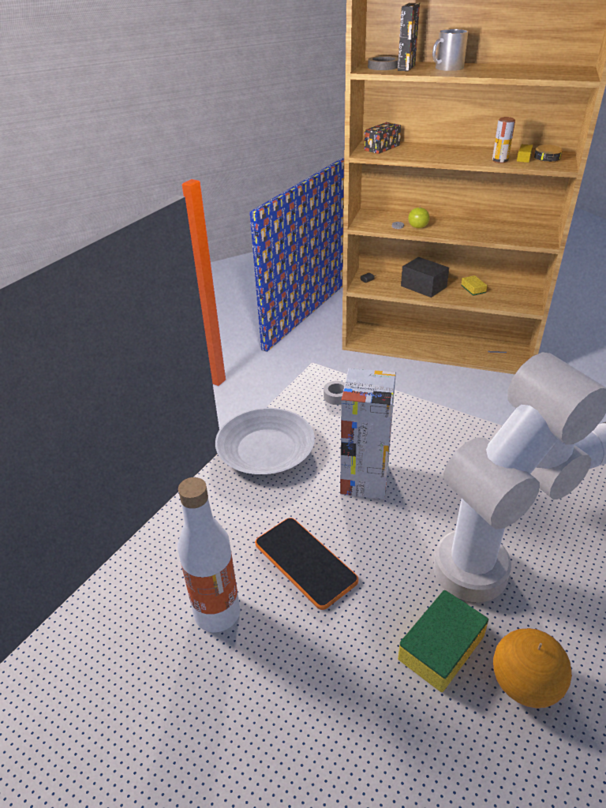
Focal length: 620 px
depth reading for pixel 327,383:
1.15 metres
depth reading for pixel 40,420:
1.06 metres
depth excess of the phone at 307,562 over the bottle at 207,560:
0.16 metres
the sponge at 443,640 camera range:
0.73 metres
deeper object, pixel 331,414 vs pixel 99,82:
pixel 99,82
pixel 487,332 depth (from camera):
2.67 metres
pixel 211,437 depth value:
1.54 metres
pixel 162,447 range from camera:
1.38 metres
